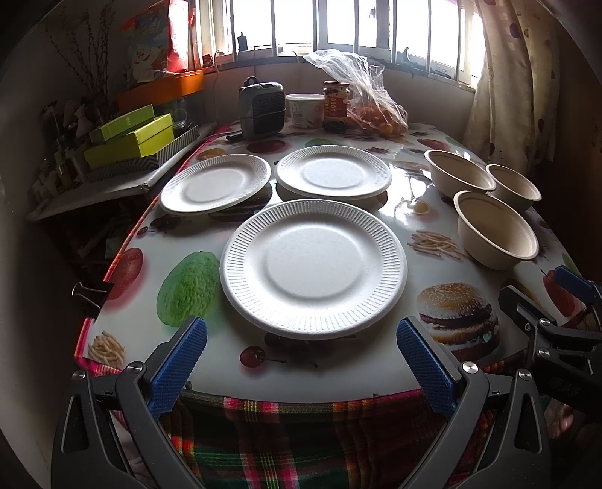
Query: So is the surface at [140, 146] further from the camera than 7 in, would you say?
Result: yes
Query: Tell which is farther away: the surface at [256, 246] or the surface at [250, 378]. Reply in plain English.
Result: When the surface at [256, 246] and the surface at [250, 378] are compared by camera distance, the farther is the surface at [256, 246].
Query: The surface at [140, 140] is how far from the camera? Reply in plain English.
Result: Measured from the camera, the surface at [140, 140] is 16 in away.
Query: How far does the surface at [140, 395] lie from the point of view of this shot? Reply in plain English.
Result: The surface at [140, 395] sits 2 in from the camera.
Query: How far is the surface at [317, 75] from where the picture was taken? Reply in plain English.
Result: The surface at [317, 75] sits 25 in from the camera.
